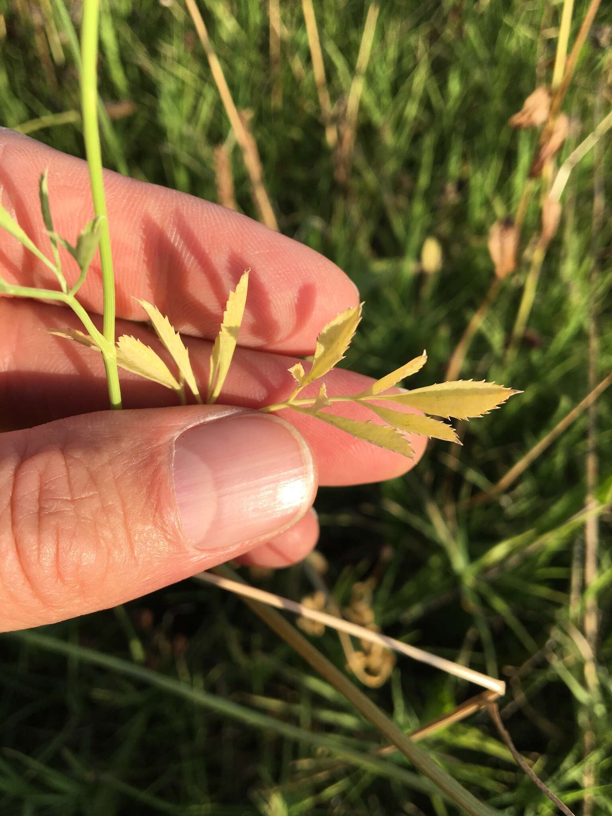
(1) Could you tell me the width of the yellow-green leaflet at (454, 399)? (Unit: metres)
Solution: Something like 0.004 m.
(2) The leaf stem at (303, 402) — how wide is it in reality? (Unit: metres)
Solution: The leaf stem at (303, 402): about 0.001 m.
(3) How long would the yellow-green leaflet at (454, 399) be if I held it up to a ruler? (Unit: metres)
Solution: Maybe 0.017 m.
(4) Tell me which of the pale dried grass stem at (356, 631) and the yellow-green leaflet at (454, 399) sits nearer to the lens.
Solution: The yellow-green leaflet is closer.
